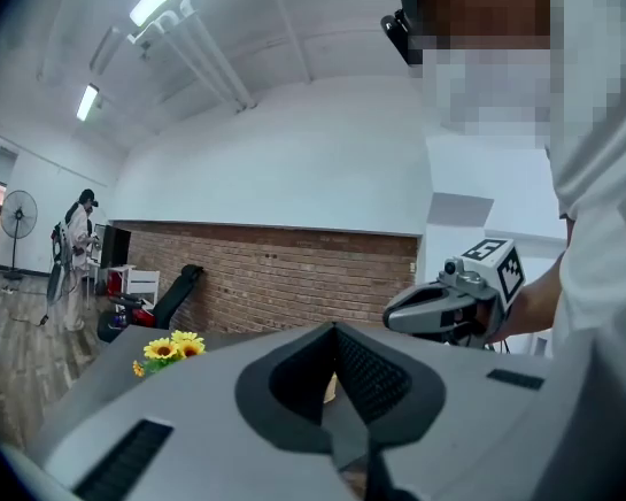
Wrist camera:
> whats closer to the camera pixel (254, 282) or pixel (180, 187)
pixel (254, 282)
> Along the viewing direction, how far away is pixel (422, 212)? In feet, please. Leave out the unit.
3.3
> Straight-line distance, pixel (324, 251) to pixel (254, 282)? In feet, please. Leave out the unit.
2.1
